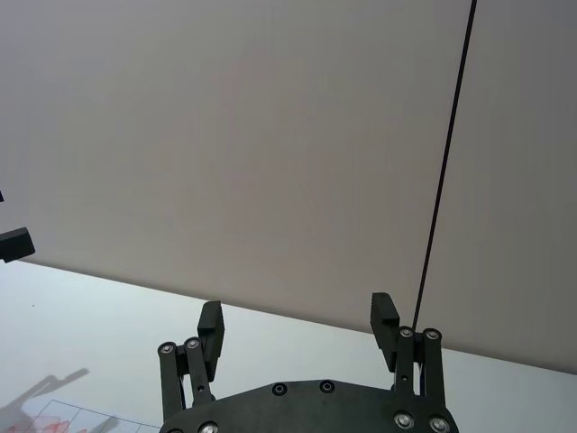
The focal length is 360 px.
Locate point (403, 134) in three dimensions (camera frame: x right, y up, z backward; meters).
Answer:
(0.124, 0.090, -0.389)

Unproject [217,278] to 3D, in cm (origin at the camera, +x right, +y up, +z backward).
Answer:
(-10.5, -8.9, -51.1)

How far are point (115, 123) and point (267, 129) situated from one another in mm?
210

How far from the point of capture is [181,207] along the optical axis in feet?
1.62

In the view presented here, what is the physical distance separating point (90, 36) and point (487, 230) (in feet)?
1.72

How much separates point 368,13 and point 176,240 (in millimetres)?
374

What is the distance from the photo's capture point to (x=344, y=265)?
0.46 meters

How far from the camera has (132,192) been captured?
50.7 cm

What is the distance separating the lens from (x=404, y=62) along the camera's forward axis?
1.164ft

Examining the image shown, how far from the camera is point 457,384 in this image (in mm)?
390

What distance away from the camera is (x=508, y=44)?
33.0 cm

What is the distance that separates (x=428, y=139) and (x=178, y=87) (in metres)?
0.30

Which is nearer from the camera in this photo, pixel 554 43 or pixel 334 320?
pixel 554 43

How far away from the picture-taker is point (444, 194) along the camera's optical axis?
1.335 feet

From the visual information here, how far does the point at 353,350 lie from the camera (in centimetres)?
42.7

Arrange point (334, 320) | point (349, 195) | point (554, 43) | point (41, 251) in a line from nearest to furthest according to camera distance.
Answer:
point (554, 43) < point (349, 195) < point (334, 320) < point (41, 251)

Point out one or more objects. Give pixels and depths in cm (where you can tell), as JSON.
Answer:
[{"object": "white table", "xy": [90, 307], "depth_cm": 46.3}, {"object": "wall", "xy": [224, 135], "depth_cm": 44.1}, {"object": "paper", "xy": [87, 420]}]

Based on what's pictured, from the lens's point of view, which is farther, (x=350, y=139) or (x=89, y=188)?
(x=89, y=188)
